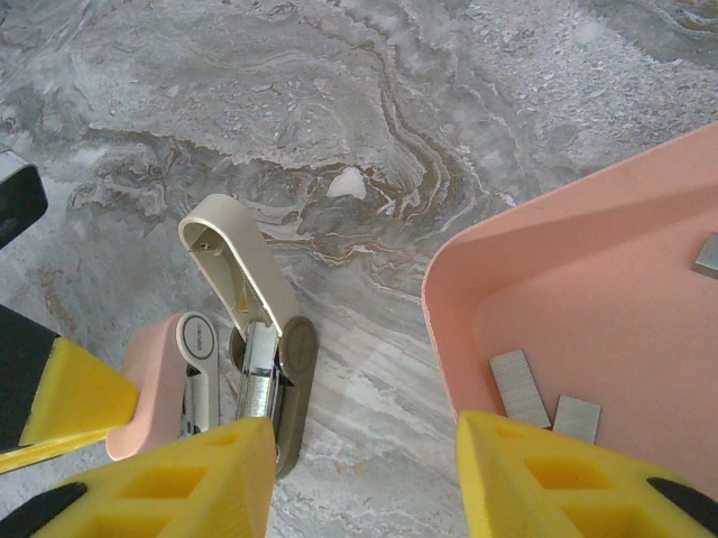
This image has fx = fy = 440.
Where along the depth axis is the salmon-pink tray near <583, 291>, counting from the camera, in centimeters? The camera is 15.3 cm from the salmon-pink tray near <583, 291>.
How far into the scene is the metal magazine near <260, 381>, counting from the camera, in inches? I'd say 6.8 in.
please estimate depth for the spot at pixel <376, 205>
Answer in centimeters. About 20.5 cm from the camera.
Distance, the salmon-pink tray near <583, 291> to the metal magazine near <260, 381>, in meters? Around 0.125 m.
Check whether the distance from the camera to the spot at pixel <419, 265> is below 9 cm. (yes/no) no
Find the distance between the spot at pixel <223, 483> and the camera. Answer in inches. The camera is 2.5 in from the spot at pixel <223, 483>.
